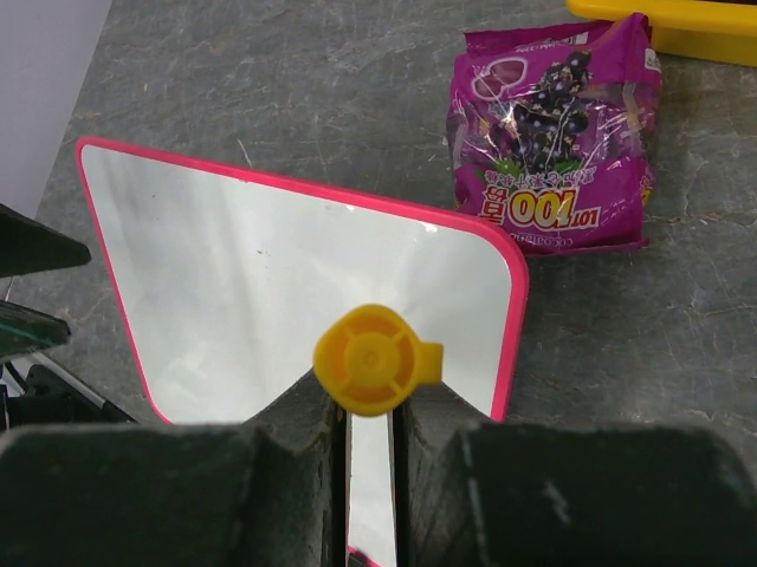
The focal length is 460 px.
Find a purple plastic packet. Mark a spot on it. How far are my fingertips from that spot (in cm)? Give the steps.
Where the fingertips would meet: pixel (369, 340), depth ≈ 14.9 cm
Purple plastic packet: pixel (552, 106), depth ≈ 29.1 cm
Forward = object depth − fingertip depth = 29.1 − 14.9 = 14.2 cm
Right of the fingertips ≈ 11.4 cm
Down from the fingertips ≈ -13.1 cm
Distance = √(forward² + right² + down²) = √(14.2² + 11.4² + (-13.1)²) = 22.4 cm
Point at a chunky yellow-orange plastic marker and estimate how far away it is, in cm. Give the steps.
Location: (371, 360)
Opposite edges: (324, 387), (415, 335)
Size in pixels = √((415 − 324)² + (387 − 335)²) = 105 px
Physical size ≈ 2.0 cm
Distance from the camera = focal length × physical size / size in pixels = 460 × 2.0 / 105 = 8.8 cm
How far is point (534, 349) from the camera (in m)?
0.34
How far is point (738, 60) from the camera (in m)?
0.30
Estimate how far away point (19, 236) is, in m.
0.28
